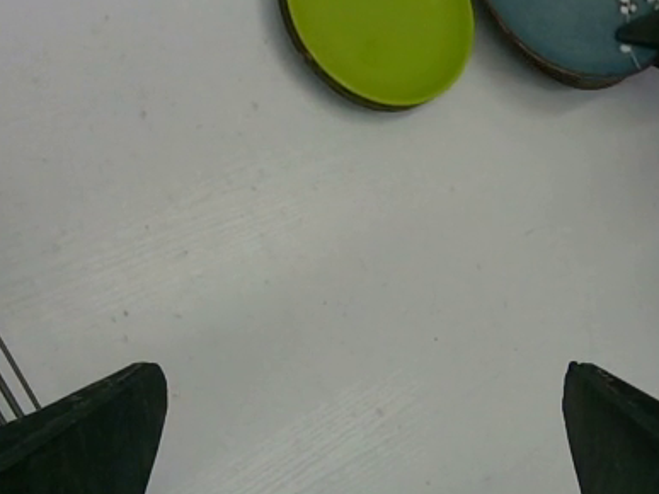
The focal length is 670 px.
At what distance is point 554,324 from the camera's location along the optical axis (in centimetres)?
54.5

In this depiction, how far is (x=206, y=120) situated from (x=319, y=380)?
188 millimetres

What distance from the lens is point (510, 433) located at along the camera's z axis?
0.507 metres

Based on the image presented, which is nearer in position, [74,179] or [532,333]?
[74,179]

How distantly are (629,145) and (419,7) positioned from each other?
0.252 m

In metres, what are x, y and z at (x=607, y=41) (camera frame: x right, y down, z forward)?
(0.244, -0.180, 0.578)

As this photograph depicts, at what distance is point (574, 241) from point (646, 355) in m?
0.131

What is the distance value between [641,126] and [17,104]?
53.3cm

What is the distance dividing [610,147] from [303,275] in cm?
33.6

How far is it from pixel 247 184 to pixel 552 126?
11.36 inches

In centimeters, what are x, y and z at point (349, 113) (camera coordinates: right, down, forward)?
(1.6, -9.7, 49.7)

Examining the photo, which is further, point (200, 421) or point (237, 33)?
point (237, 33)

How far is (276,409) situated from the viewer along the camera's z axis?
435 mm

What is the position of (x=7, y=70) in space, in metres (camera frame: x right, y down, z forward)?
(-0.184, -0.100, 0.407)

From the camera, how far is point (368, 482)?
451 millimetres

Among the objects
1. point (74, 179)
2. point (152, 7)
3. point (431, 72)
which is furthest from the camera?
point (431, 72)

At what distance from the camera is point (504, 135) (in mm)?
557

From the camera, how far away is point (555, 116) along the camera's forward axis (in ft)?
1.920

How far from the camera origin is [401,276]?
491 millimetres

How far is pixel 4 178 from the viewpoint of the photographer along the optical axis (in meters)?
0.395

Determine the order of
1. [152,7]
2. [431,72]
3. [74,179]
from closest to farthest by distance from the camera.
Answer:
[74,179] < [152,7] < [431,72]

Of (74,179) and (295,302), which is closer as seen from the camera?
(74,179)

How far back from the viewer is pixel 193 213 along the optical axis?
0.436m
